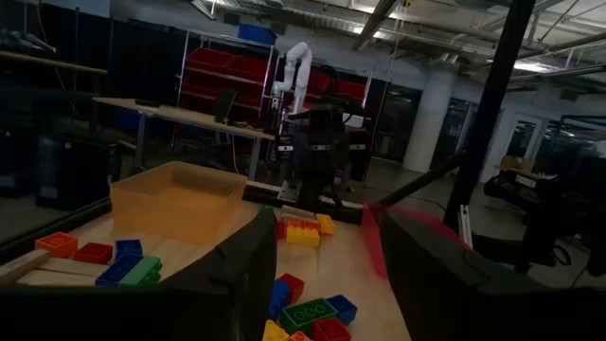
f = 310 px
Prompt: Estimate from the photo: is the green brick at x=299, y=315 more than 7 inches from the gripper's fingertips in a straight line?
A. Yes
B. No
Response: A

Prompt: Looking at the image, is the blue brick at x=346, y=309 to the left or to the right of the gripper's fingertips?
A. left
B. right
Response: B

